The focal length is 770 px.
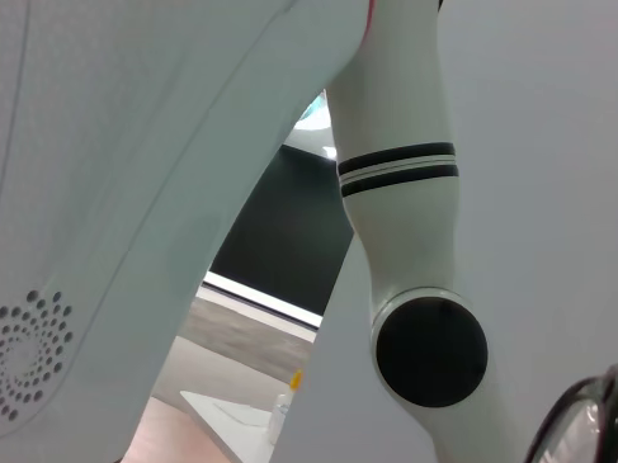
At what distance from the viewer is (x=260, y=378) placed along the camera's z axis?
220.0 centimetres

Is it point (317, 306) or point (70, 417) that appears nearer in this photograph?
point (70, 417)

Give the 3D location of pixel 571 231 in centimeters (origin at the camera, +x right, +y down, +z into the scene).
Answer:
(21.8, 0.0, 64.3)

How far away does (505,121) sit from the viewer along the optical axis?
2.176 ft

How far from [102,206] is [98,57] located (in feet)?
0.14

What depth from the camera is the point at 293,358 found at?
2379mm

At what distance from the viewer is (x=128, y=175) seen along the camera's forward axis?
8.58 inches

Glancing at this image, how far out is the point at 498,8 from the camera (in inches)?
26.51

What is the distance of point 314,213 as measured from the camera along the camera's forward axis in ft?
8.11

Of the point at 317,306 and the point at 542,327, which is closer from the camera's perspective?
the point at 542,327

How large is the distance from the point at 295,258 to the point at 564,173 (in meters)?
1.85

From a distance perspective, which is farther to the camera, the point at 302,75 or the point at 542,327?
the point at 542,327

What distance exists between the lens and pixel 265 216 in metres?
2.50

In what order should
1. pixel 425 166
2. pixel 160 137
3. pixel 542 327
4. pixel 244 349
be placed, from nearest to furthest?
pixel 160 137 < pixel 425 166 < pixel 542 327 < pixel 244 349

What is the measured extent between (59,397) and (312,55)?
6.18 inches

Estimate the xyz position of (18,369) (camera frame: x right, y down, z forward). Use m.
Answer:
(-0.078, 0.037, 0.206)

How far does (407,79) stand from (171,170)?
19.3cm

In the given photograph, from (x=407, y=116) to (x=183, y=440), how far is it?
5.721 feet

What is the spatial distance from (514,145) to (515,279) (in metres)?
0.12

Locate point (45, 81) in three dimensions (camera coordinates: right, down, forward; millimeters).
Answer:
(-61, -35, 179)

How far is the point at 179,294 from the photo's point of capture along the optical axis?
0.903 feet

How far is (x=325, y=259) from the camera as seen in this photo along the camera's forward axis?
245.6 cm

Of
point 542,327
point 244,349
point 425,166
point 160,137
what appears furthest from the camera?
point 244,349
